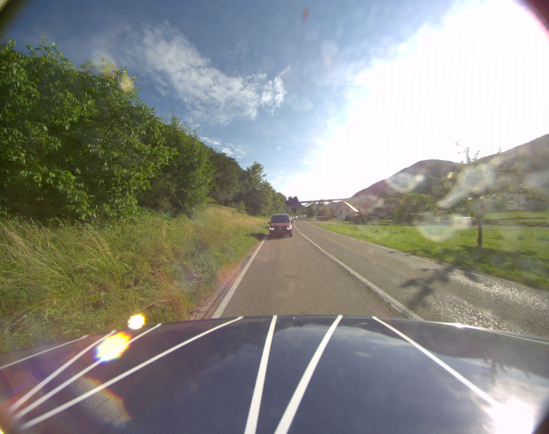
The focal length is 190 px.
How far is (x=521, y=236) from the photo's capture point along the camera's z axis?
16.3m

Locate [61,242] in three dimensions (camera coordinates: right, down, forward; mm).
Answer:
(-5304, 577, 4774)

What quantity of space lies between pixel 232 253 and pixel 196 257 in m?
1.37

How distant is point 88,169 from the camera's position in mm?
7125

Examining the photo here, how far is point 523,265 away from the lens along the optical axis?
6.66 meters

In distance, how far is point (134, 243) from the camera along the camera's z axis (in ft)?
20.5

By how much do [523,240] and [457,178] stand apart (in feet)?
25.7

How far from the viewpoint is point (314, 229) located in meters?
23.0

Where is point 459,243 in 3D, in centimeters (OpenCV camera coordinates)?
(1140, 150, 1195)

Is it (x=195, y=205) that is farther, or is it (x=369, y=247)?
(x=195, y=205)

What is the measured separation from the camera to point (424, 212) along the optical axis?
181 feet

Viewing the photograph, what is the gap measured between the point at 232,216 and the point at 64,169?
19.5 metres

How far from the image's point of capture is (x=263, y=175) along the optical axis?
4750 cm

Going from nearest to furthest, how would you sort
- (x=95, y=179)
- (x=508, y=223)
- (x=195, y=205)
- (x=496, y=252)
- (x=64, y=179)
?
(x=64, y=179)
(x=95, y=179)
(x=496, y=252)
(x=195, y=205)
(x=508, y=223)

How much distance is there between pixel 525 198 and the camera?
35.6 feet

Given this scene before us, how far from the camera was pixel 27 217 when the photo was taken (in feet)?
17.6

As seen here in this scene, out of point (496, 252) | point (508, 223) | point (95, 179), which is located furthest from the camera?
point (508, 223)

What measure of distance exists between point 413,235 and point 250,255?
16.8 m

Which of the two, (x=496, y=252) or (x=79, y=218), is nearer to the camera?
(x=79, y=218)

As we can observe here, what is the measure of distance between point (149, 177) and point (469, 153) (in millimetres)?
19058

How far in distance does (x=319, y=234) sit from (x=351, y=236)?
112 inches

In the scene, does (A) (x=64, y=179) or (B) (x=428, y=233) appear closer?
(A) (x=64, y=179)

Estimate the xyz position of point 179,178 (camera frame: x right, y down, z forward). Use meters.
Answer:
(-7.62, -3.21, 15.34)
